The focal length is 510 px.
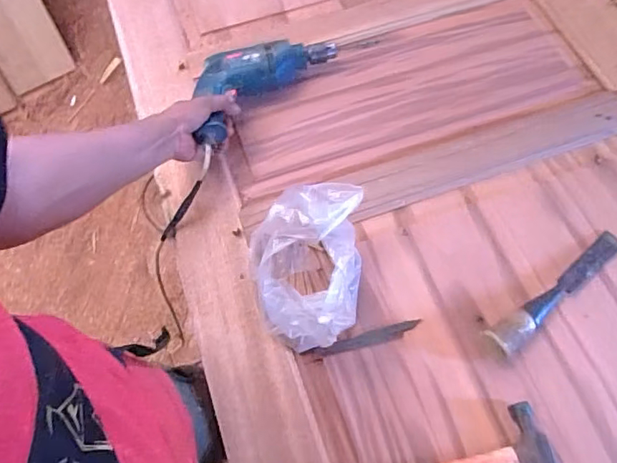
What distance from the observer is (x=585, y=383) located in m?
0.66

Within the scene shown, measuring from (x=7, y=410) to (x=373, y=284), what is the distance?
520 millimetres

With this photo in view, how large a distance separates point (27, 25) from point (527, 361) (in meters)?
1.95

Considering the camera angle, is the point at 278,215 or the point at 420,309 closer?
the point at 278,215

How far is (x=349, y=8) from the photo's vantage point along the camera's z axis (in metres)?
0.89

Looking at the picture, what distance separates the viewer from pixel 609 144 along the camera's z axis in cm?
79.9

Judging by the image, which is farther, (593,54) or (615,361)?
(593,54)

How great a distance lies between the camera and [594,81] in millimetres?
851

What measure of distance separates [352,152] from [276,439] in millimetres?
406

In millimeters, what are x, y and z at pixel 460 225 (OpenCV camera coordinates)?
(213, -11, 733)

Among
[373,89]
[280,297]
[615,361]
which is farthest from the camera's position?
[373,89]

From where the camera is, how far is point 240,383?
0.65m

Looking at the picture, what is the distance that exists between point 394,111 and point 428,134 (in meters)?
0.07

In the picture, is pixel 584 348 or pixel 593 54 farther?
pixel 593 54

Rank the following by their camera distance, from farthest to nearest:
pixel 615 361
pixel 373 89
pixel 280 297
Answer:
pixel 373 89 → pixel 615 361 → pixel 280 297

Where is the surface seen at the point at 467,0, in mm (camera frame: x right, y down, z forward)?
(290, -422, 909)

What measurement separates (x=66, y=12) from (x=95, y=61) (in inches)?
14.50

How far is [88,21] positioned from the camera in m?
2.07

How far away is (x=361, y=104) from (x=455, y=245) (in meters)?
0.27

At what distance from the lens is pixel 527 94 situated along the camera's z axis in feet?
2.75

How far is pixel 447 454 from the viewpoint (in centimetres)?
62.3

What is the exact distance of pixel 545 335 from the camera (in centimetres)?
67.6

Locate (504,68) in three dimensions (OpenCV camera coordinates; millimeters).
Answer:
(329, -277, 856)
